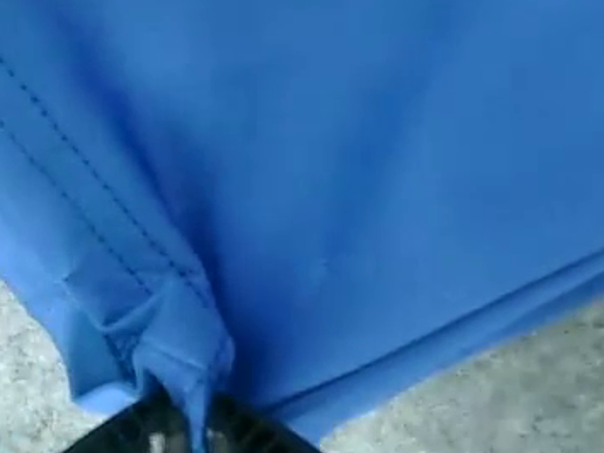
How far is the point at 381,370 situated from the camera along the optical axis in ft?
0.526

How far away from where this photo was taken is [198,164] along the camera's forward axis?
134mm

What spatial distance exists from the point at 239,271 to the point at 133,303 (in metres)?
0.022

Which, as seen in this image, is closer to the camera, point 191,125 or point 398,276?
point 191,125

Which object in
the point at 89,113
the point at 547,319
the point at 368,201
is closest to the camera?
the point at 89,113

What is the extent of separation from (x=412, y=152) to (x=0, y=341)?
0.091 metres

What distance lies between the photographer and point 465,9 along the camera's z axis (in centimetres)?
13.6

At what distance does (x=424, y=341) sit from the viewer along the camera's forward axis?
161 mm

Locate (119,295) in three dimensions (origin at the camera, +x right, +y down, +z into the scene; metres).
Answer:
(-0.032, 0.012, 0.131)

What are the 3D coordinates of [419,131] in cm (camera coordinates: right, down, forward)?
(2.1, -1.7, 14.3)

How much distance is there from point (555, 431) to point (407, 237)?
0.083 m

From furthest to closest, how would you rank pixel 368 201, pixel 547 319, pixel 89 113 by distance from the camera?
1. pixel 547 319
2. pixel 368 201
3. pixel 89 113

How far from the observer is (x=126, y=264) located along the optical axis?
0.131 metres

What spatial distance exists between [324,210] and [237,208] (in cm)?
1.7

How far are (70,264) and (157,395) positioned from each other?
0.027 metres

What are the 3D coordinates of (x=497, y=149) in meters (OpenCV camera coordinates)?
(0.036, -0.014, 0.148)

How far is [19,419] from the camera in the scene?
16.4cm

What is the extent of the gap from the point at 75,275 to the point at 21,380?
45 millimetres

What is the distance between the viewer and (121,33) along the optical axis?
0.123m

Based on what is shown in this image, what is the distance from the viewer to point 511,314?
0.163 metres

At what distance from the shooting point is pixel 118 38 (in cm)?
12.3

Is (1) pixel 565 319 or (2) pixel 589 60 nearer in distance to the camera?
(2) pixel 589 60

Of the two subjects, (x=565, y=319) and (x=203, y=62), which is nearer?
(x=203, y=62)
